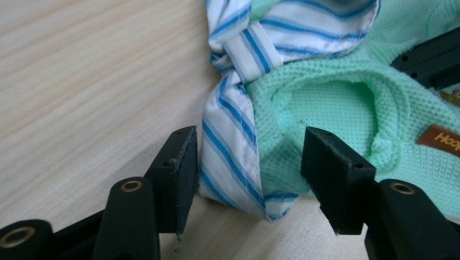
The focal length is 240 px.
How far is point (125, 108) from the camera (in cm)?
11.9
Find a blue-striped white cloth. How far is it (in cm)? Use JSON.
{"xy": [305, 29], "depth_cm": 12.4}
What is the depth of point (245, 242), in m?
0.105
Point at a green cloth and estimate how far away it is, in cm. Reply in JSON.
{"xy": [347, 95], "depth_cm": 13.2}
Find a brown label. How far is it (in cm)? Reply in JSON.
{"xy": [438, 138], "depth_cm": 12.3}
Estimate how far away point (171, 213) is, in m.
0.068
